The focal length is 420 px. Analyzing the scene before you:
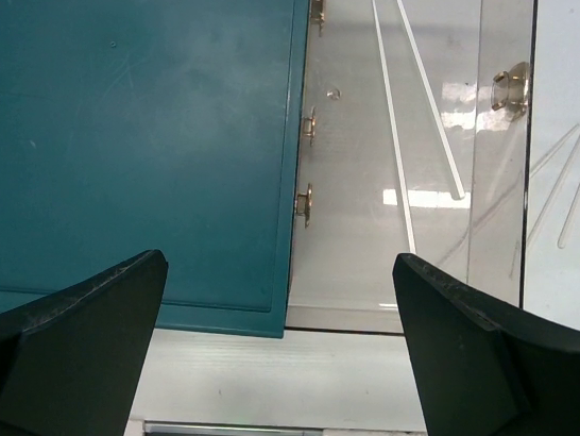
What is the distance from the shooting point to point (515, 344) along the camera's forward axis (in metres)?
0.070

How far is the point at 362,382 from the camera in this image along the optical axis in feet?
1.528

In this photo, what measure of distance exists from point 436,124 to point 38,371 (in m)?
0.463

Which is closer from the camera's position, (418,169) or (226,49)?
(226,49)

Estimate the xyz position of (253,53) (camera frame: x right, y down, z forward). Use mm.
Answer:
(-22, -96, 242)

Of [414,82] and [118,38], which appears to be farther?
[414,82]

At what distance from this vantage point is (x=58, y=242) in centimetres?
24.5

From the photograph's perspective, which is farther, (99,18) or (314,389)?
(314,389)

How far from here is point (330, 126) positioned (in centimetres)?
47.0

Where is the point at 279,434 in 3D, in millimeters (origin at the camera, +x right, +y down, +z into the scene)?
(-11, 245, 471)

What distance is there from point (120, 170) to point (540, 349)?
233 mm

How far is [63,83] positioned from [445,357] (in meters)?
0.253

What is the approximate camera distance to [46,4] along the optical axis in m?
0.246

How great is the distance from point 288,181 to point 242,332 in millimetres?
90

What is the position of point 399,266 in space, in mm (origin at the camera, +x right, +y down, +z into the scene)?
(39, 17, 145)

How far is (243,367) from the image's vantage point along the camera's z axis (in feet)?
1.544

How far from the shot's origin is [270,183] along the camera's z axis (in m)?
0.241

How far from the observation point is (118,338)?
0.370 ft

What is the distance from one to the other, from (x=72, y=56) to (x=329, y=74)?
0.293 meters

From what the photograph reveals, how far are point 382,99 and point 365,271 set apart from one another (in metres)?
0.196

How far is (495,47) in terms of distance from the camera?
46.5 centimetres
